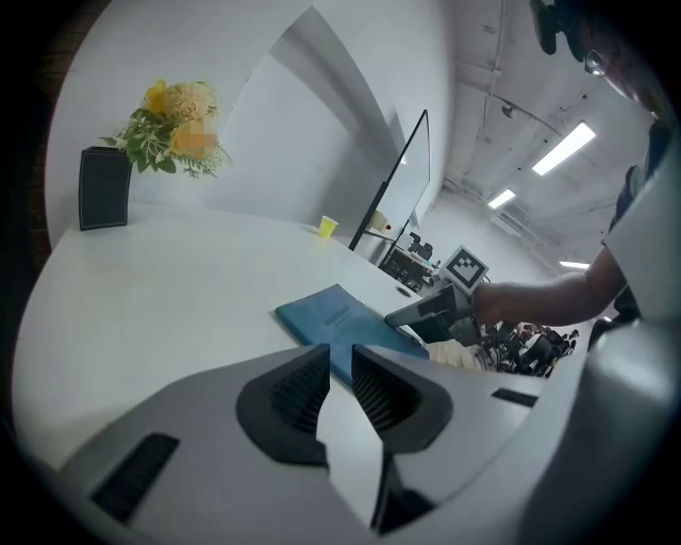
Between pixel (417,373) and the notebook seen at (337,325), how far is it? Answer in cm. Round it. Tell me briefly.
The notebook seen at (337,325) and pixel (417,373) sit about 16 cm from each other.
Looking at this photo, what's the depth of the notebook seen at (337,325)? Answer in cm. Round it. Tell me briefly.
Measured from the camera, the notebook seen at (337,325) is 22 cm away.
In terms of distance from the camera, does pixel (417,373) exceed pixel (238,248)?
No.
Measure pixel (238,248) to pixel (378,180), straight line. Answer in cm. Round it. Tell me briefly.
A straight line from pixel (238,248) to pixel (378,180) would be 144 cm long.
